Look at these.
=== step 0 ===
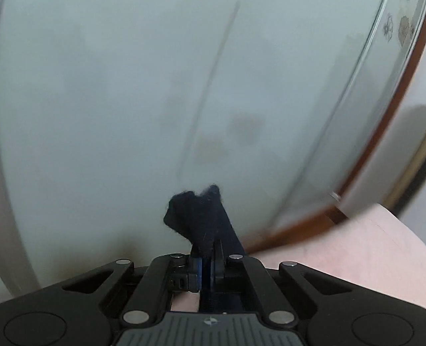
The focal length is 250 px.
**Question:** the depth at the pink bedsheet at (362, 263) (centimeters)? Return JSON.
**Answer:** {"answer_cm": 31.3}

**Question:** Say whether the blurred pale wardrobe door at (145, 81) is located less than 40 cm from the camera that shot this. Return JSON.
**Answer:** {"answer": true}

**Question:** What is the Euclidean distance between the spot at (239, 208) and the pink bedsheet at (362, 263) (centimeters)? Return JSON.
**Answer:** {"answer_cm": 37.0}

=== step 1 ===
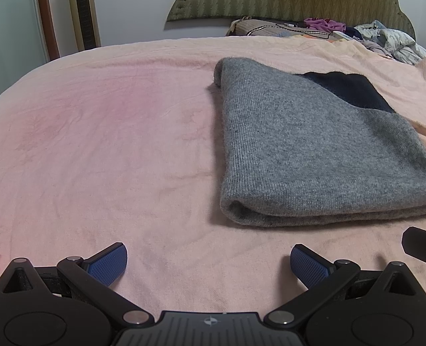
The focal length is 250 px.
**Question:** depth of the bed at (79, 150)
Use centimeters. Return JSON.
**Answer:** {"answer_cm": 25.4}

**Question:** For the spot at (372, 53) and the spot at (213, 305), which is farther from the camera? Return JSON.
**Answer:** {"answer": "spot at (372, 53)"}

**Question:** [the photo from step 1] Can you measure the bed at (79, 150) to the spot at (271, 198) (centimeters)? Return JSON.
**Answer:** {"answer_cm": 21.7}

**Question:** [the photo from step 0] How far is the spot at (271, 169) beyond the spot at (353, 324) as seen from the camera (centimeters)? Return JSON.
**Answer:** {"answer_cm": 57.2}

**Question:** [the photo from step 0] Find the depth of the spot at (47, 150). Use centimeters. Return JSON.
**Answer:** {"answer_cm": 25.7}

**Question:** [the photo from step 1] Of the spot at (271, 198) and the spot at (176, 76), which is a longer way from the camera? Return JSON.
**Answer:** {"answer": "spot at (176, 76)"}

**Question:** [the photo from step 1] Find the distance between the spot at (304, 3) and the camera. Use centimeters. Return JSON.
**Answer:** {"answer_cm": 127.3}

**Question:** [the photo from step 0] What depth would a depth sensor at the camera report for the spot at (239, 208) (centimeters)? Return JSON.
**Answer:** {"answer_cm": 64.3}

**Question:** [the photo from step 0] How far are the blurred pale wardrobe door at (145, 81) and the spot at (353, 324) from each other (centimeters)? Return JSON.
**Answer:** {"answer_cm": 31.8}

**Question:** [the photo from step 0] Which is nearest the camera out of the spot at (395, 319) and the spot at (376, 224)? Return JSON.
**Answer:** {"answer": "spot at (395, 319)"}

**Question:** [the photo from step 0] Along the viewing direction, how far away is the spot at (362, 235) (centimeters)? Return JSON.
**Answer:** {"answer_cm": 38.0}

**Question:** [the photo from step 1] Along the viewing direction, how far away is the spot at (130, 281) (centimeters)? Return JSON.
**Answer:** {"answer_cm": 14.5}

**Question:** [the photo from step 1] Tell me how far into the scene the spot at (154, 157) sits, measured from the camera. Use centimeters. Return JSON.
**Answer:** {"answer_cm": 24.1}

